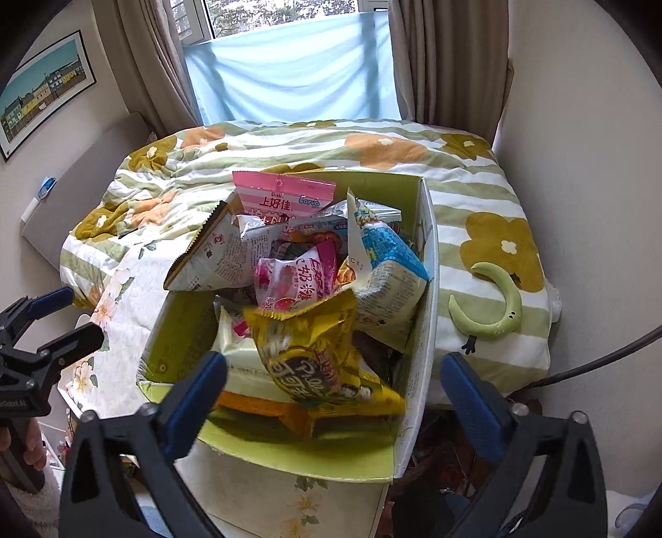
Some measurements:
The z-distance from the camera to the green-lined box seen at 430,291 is 7.6 in.
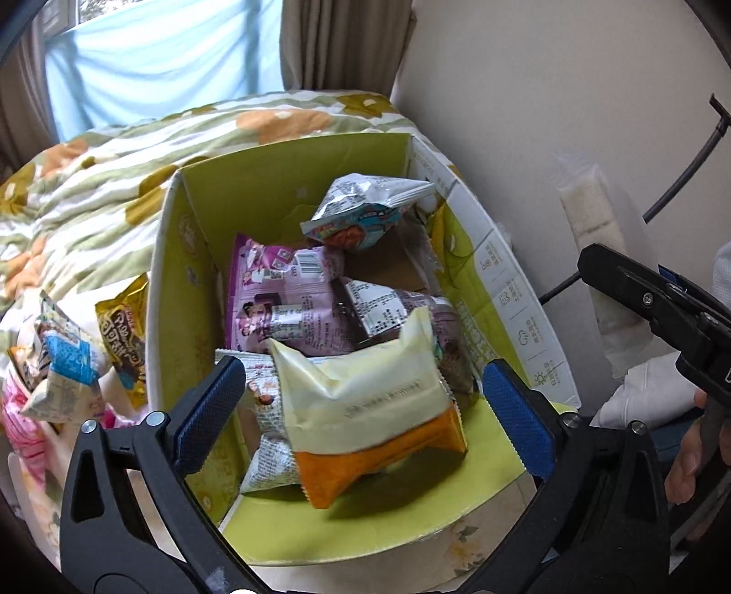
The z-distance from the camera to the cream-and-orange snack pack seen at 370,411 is 4.9 in.
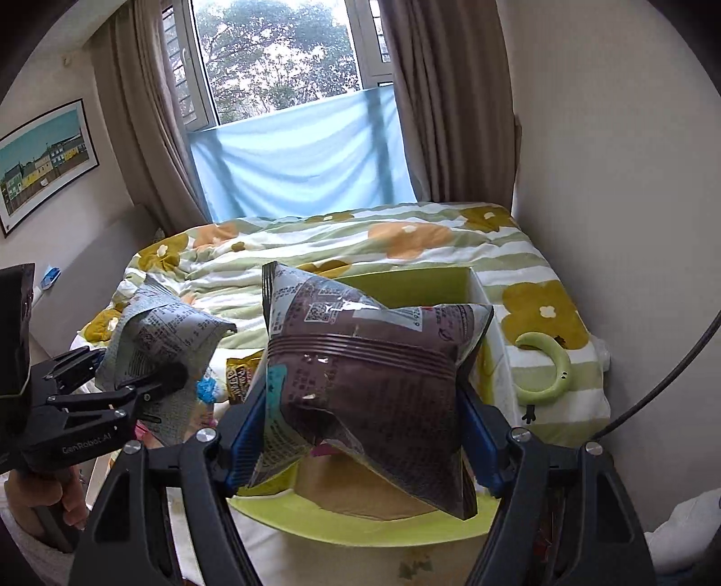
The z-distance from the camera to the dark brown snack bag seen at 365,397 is 3.3 in.
